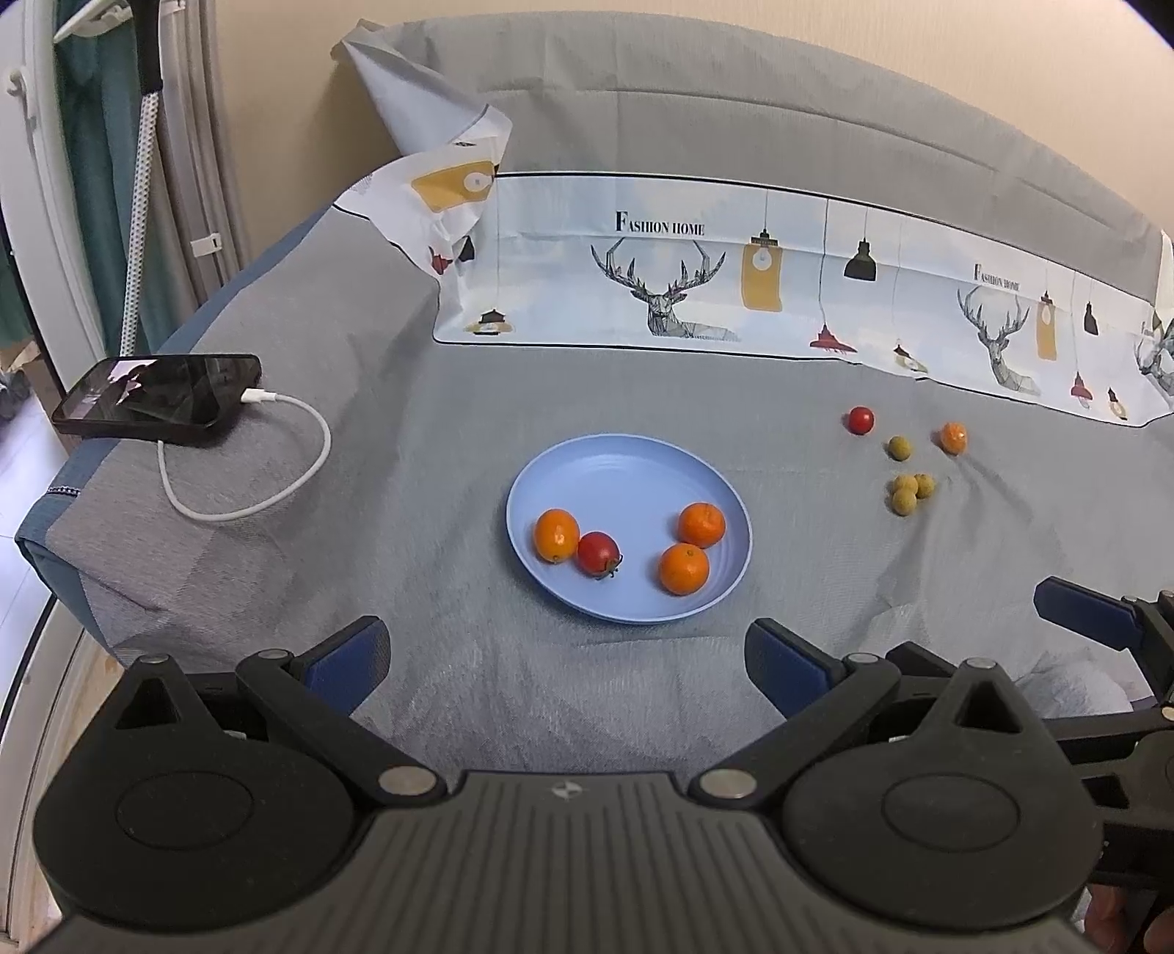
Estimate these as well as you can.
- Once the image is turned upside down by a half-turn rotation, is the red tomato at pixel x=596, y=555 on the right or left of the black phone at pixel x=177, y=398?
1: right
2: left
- 2
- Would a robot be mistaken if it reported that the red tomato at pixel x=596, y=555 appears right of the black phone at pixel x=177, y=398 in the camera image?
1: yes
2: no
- 2
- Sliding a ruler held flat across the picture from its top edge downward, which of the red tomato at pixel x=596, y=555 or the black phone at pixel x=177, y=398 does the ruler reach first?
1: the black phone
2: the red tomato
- 1
